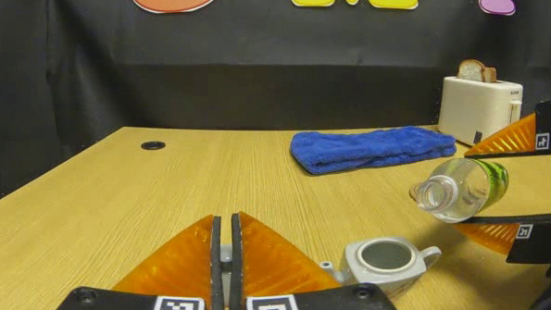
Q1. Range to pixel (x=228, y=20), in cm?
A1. 61.2 cm.

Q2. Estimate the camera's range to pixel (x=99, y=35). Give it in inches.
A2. 23.7 in.

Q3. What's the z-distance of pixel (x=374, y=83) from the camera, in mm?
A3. 663 mm.

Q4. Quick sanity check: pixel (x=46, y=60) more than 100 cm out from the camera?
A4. No.

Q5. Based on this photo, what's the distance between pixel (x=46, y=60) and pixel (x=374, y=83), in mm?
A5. 872 mm.

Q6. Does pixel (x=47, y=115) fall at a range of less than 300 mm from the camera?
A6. No.

